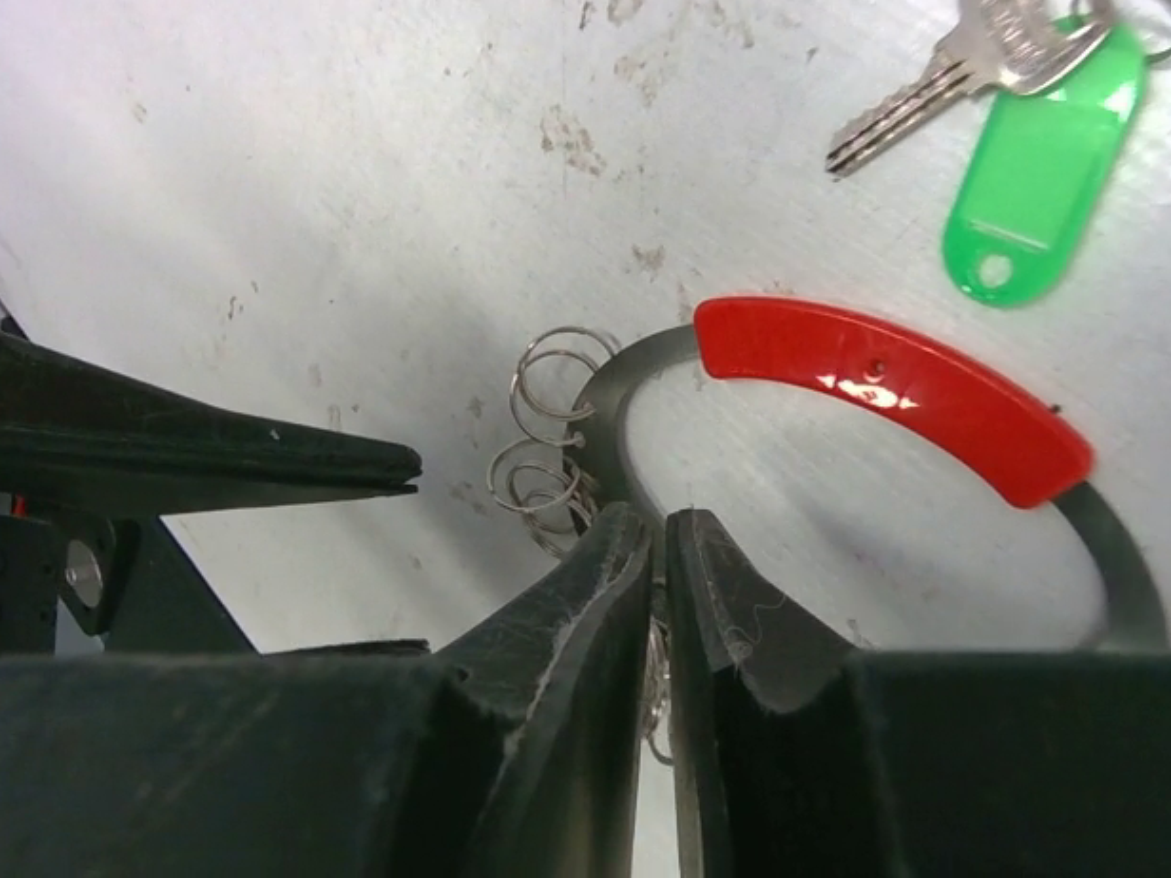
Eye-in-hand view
If the camera pans right, does the green tag at pixel [1055, 132] leave the frame earlier or later than whatever is at the centre right now?
Answer: later
Would cropping away the left half of the photo leave the red segment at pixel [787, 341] in it?
Answer: yes
With y growing downward, would a filter keeping objects whose y is greater than the y of the green tag at pixel [1055, 132] keep the red segment?
Answer: yes
